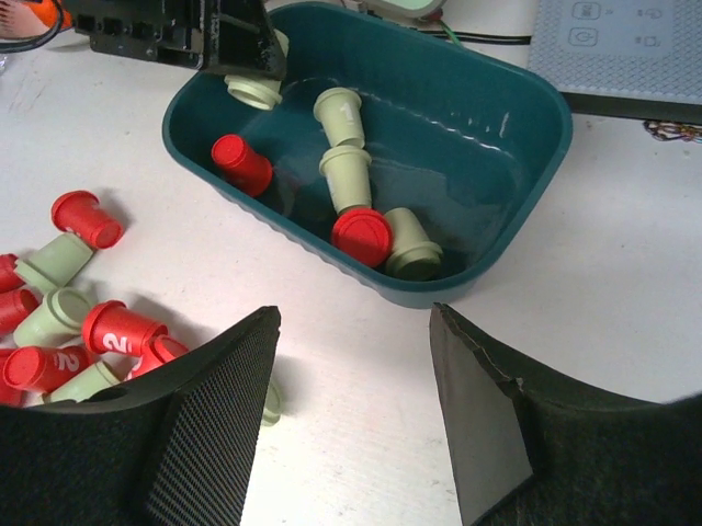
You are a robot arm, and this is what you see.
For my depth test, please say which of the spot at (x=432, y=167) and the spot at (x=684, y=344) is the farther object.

My answer is the spot at (x=432, y=167).

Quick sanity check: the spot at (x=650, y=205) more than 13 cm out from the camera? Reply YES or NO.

YES

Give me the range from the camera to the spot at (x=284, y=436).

It's roughly 25.4 cm from the lens.

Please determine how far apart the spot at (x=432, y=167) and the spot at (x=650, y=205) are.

Just about 14.5 cm.

